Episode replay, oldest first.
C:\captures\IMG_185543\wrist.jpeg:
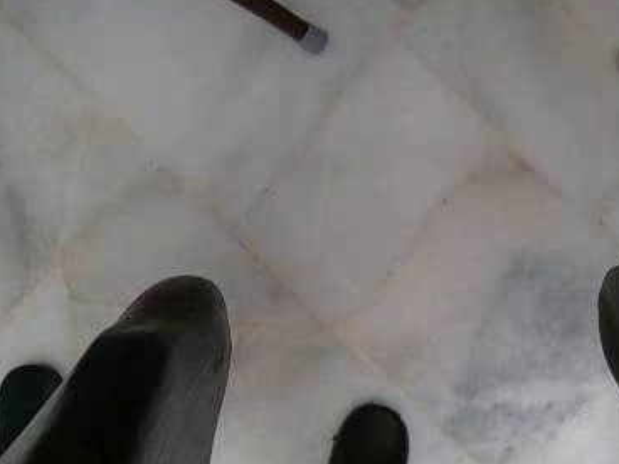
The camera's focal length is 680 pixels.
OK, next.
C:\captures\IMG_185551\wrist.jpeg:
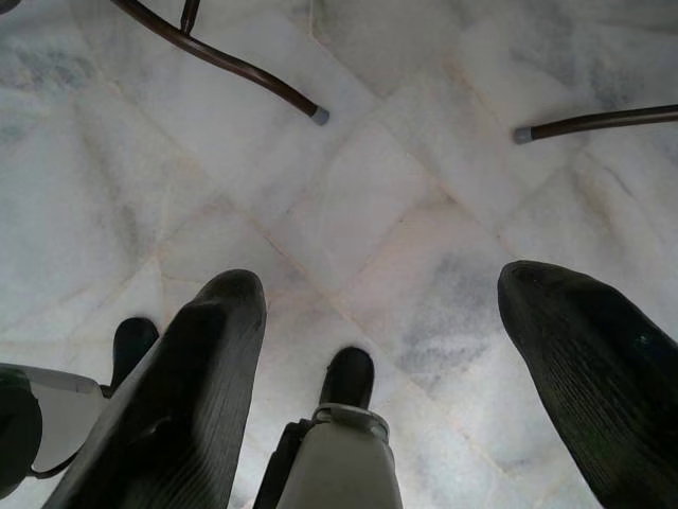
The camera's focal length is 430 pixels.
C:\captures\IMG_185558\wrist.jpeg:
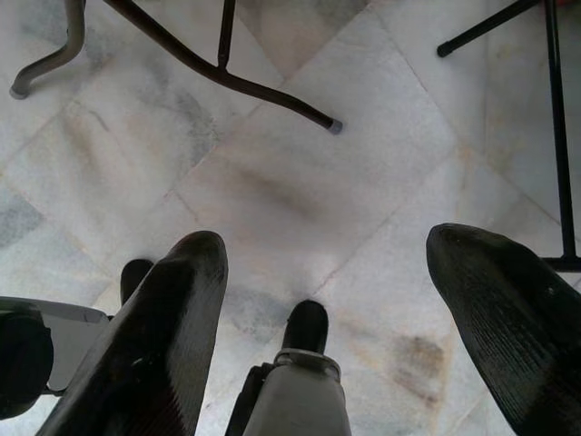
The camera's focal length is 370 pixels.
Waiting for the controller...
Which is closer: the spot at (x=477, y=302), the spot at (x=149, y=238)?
the spot at (x=477, y=302)
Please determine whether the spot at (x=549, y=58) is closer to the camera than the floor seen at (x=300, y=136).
yes
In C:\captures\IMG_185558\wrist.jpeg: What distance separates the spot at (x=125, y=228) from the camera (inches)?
26.4 inches
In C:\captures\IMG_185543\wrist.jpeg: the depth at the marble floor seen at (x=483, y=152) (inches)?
26.7 inches
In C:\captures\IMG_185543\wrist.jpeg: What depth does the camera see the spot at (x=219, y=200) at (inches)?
27.3 inches
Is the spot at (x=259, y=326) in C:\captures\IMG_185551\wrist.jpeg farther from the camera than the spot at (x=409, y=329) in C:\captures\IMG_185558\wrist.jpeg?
no
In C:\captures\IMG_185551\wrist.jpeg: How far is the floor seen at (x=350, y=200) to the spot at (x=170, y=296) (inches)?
12.6 inches
